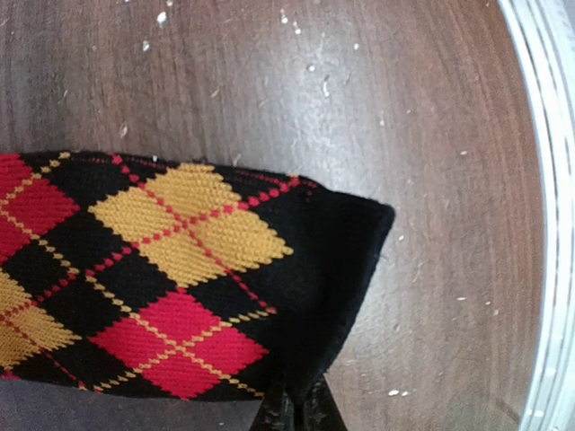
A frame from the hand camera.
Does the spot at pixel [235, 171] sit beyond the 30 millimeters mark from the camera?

Yes

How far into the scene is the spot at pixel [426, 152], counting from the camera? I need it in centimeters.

Around 10.8 centimeters

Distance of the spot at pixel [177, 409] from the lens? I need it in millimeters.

Around 87 millimeters

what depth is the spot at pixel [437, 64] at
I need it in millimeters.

Around 108 millimeters

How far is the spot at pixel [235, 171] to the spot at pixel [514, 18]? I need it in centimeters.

Around 20.1 centimeters

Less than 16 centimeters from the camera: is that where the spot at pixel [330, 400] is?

Yes

